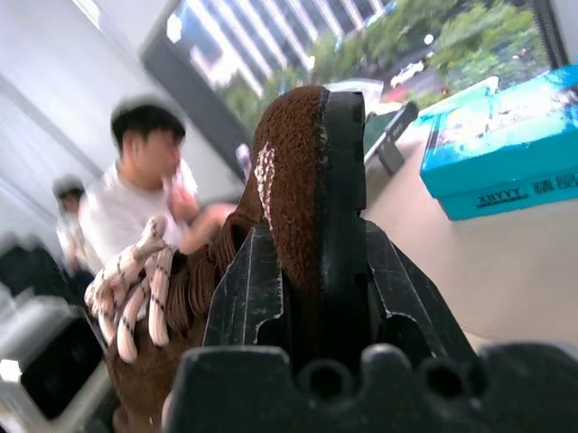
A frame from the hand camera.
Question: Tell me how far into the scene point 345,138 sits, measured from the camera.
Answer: Approximately 7.1 centimetres.

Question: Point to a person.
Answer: 145,177

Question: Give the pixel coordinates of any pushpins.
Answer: I don't see the pushpins anywhere in the frame.

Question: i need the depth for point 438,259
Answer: Approximately 43.5 centimetres.

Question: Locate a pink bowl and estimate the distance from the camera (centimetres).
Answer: I can't find the pink bowl in this picture.

